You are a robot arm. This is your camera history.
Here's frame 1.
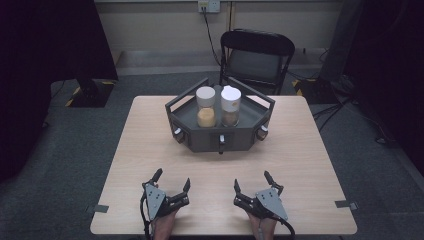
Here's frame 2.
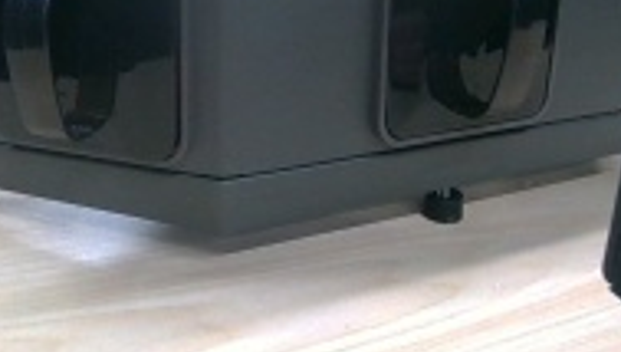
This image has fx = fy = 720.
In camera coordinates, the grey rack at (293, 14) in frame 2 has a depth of 0.219 m.
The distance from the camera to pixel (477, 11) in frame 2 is 0.239 m.
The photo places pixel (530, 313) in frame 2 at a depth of 0.225 m.
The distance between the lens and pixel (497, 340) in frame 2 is 0.211 m.
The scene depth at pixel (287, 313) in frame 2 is 0.216 m.
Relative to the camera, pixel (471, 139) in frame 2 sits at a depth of 0.281 m.
